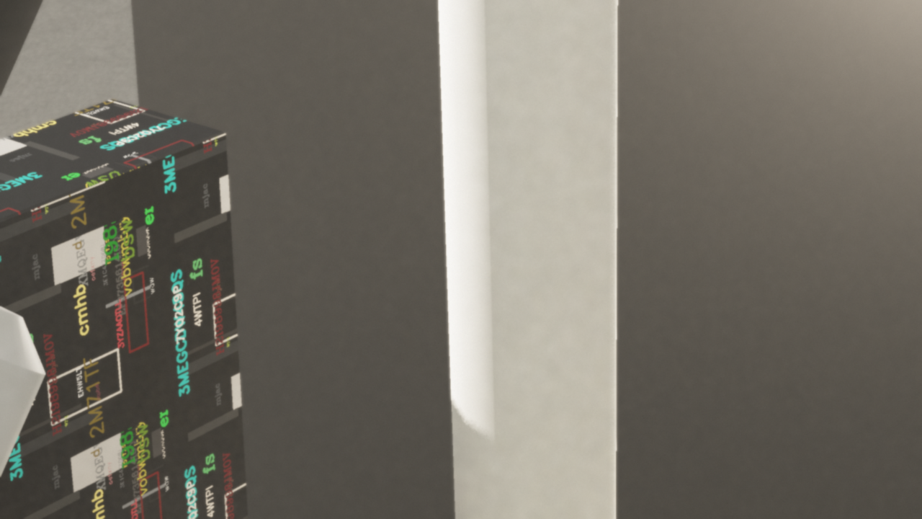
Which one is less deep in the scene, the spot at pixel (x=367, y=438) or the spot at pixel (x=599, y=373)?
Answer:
The spot at pixel (x=599, y=373).
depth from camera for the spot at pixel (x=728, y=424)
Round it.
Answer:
1.2 metres.
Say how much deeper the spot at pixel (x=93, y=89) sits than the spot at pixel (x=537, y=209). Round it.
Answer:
3.7 metres.
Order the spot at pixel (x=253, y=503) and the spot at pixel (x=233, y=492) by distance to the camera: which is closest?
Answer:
The spot at pixel (x=233, y=492).
